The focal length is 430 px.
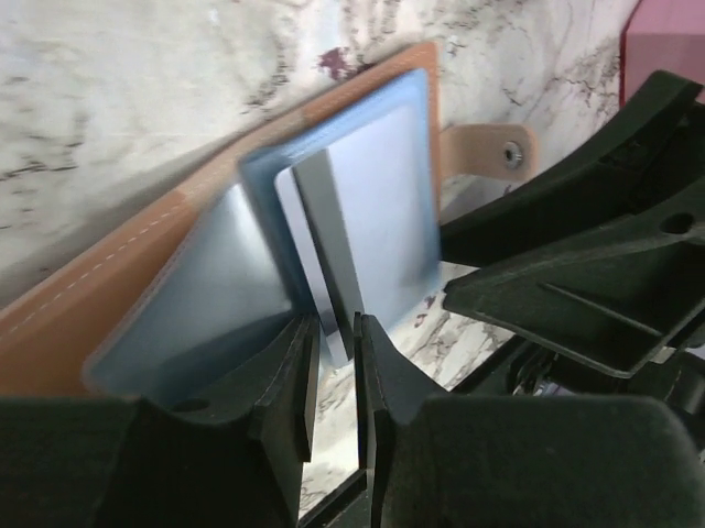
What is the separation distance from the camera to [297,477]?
11.4 centimetres

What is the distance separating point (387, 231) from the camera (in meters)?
0.155

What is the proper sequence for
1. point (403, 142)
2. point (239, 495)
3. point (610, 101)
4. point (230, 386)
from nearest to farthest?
point (239, 495), point (230, 386), point (403, 142), point (610, 101)

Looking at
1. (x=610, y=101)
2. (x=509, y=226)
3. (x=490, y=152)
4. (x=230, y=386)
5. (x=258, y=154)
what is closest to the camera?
(x=230, y=386)

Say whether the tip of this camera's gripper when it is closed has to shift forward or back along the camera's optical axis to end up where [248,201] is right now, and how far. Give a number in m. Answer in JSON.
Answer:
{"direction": "back", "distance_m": 0.034}

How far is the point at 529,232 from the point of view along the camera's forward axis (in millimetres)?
193

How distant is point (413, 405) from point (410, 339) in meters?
0.159

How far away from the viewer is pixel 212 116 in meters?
0.108

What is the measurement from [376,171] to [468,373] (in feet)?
0.725

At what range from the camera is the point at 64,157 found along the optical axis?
0.089 meters

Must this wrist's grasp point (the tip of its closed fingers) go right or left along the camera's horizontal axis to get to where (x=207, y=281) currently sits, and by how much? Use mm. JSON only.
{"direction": "left", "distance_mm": 33}

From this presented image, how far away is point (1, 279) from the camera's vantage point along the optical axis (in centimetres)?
8.9

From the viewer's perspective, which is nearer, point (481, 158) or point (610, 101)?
point (481, 158)

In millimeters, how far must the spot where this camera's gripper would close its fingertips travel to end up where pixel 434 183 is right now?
70

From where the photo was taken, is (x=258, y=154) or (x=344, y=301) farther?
(x=344, y=301)

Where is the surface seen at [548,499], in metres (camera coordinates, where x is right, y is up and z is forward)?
(0.013, -0.016, 0.029)

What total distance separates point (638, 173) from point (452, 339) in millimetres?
138

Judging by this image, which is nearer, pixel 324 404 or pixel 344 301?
pixel 344 301

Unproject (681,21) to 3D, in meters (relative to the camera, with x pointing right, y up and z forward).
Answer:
(0.200, 0.153, 0.263)

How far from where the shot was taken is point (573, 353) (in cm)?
17.2

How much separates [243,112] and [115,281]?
0.175 ft

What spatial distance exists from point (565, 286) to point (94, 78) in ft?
0.516

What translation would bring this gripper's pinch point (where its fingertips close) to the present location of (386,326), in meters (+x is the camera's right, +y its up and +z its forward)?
(0.019, -0.004, 0.028)

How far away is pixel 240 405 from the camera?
71 millimetres

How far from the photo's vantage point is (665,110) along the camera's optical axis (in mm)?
166

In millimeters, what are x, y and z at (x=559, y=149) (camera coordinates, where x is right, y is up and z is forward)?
(132, 79, 279)

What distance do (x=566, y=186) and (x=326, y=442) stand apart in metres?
0.159
